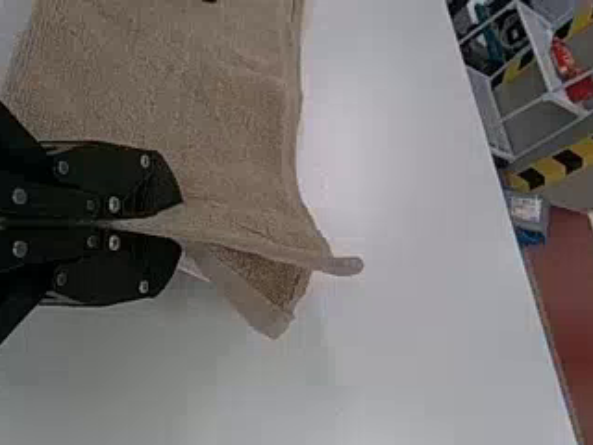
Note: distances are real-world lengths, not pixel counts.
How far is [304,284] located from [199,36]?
195 millimetres

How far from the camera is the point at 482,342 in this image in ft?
1.11

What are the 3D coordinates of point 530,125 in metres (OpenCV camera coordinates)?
(1.217, -0.505, 2.006)

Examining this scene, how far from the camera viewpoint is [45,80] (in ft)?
0.79

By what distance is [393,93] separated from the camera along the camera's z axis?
16.26 inches

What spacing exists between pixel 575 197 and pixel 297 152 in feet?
8.00

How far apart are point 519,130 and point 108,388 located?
7.634ft

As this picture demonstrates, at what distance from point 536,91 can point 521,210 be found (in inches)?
26.30

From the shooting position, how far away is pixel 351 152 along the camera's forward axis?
1.146 feet

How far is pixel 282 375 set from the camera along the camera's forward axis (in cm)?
24.4

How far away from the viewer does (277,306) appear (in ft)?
0.80

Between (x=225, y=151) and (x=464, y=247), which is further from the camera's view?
(x=464, y=247)

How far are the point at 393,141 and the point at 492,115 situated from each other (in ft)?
6.67

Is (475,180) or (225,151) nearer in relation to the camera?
(225,151)

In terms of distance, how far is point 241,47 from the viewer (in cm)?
31.1

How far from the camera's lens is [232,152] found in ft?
0.90

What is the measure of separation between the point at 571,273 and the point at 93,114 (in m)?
2.54

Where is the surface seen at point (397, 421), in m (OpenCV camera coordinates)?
(0.069, 0.136, 0.270)

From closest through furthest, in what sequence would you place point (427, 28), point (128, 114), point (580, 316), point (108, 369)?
point (108, 369), point (128, 114), point (427, 28), point (580, 316)

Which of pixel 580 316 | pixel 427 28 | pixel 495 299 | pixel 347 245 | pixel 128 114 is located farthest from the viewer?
pixel 580 316

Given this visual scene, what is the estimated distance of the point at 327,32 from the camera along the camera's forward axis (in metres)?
0.40

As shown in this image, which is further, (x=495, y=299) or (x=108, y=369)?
(x=495, y=299)

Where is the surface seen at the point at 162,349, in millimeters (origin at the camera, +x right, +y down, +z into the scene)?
(-71, 68, 219)
